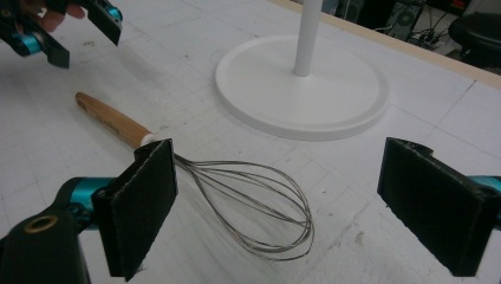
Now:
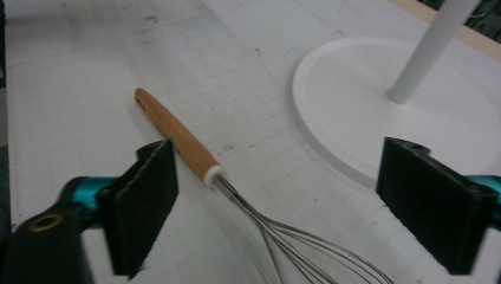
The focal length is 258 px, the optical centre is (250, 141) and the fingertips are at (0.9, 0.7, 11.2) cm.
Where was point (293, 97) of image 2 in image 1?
[217, 84]
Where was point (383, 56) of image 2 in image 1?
[288, 47]
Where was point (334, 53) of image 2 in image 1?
[249, 49]
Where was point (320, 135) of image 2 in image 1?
[240, 105]
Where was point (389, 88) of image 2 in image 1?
[293, 67]
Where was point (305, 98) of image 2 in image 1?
[226, 83]
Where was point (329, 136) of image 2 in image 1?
[247, 105]
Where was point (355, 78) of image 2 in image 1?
[267, 64]
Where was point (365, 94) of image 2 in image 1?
[276, 74]
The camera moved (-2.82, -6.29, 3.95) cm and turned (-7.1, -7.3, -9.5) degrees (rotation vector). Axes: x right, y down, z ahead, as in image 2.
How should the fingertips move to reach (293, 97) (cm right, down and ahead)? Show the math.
Match in image 1: (217, 84)
Lens distortion: small
Without the rotation = (217, 84) rotated by (7.1, 7.3, 9.5) degrees = (262, 48)
Shift in y = 48 - 97 = -49 px
Pixels from centre = 48 - 141 = -93 px
Depth = (focal length × move down - pixels from centre × move ahead) / shift = (258 × (-6.29) - (-93) × 3.95) / (-49) = (-1622.82 - (-367.35)) / (-49) = -1255.47 / (-49) = 25.6 cm
Right of the camera = (x - centre x) × depth / focal length = (293 - 250) × 25.6 / 258 = 4.3 cm
Down from the camera = (y - centre y) × depth / focal length = (97 - 141) × 25.6 / 258 = -4.4 cm
From the fingertips = (right, down, depth) - fingertips = (4.3, -4.4, 25.6) - (0.9, 0.7, 11.2) = (3.4, -5.1, 14.4) cm
Would the fingertips close on that exact spot? no
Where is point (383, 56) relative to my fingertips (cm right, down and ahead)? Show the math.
Match in image 1: (288, 47)
Lens distortion: small
Without the rotation = (288, 47) rotated by (7.1, 7.3, 9.5) degrees = (345, 16)
Shift in y = 16 - 56 = -40 px
Pixels from centre = 16 - 141 = -125 px
Depth = (focal length × move down - pixels from centre × move ahead) / shift = (258 × (-6.29) - (-125) × 3.95) / (-40) = (-1622.82 - (-493.75)) / (-40) = -1129.07 / (-40) = 28.2 cm
Right of the camera ≈ 14.7 cm
Down from the camera ≈ -9.4 cm
From the fingertips = (right, down, depth) - fingertips = (14.7, -9.4, 28.2) - (0.9, 0.7, 11.2) = (13.8, -10.1, 17.0) cm
Would the fingertips close on that exact spot? no
